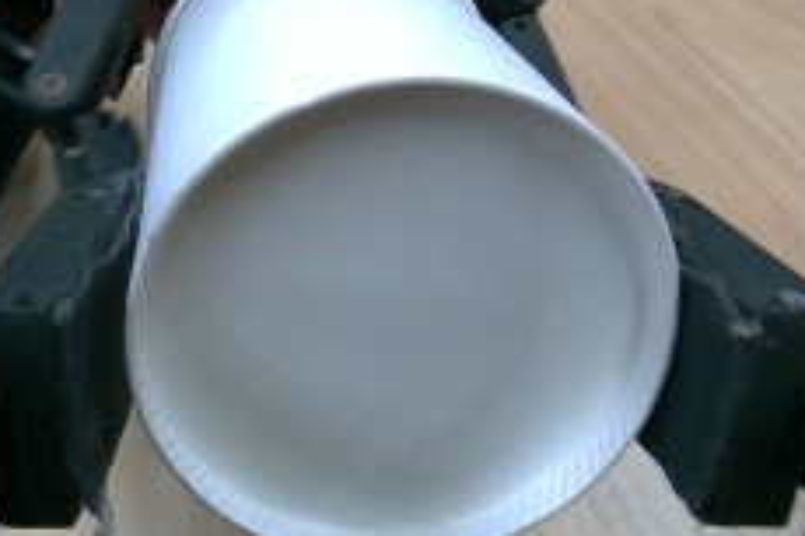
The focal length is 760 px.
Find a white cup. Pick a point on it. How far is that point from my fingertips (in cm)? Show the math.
Where the fingertips would meet: pixel (363, 229), depth: about 11.2 cm
White cup: pixel (404, 285), depth: about 7.6 cm
Forward = object depth - fingertip depth = 7.6 - 11.2 = -3.6 cm
Right of the fingertips: about 0.1 cm
Down from the fingertips: about 0.4 cm
Straight-line distance = sqrt(forward^2 + right^2 + down^2) = sqrt((-3.6)^2 + 0.1^2 + 0.4^2) = 3.6 cm
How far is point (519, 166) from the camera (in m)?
0.07
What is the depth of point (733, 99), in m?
0.31
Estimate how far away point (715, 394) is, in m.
0.07
